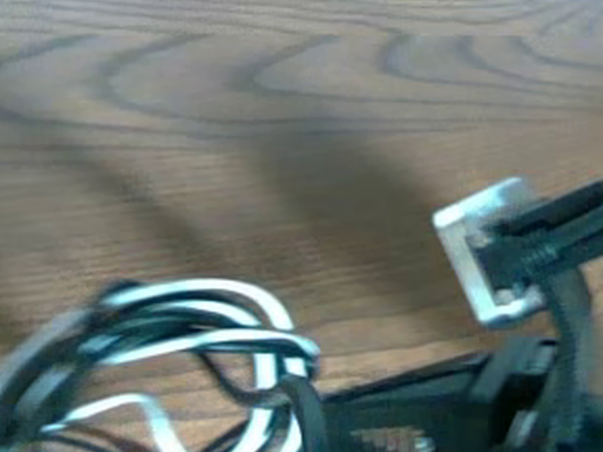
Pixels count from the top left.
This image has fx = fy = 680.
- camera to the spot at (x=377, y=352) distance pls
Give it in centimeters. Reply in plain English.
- The scene depth at the spot at (x=377, y=352) is 48 centimeters.
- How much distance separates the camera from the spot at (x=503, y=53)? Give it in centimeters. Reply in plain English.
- The camera is separated from the spot at (x=503, y=53) by 66 centimeters.
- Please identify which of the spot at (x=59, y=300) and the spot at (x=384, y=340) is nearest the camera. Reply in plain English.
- Of the two, the spot at (x=59, y=300) and the spot at (x=384, y=340), the one nearest the camera is the spot at (x=59, y=300).
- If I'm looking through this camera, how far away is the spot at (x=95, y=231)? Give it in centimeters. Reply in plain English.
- Measured from the camera, the spot at (x=95, y=231) is 43 centimeters away.
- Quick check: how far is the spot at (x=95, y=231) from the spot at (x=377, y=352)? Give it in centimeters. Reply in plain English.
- The 3D distance between the spot at (x=95, y=231) and the spot at (x=377, y=352) comes to 21 centimeters.
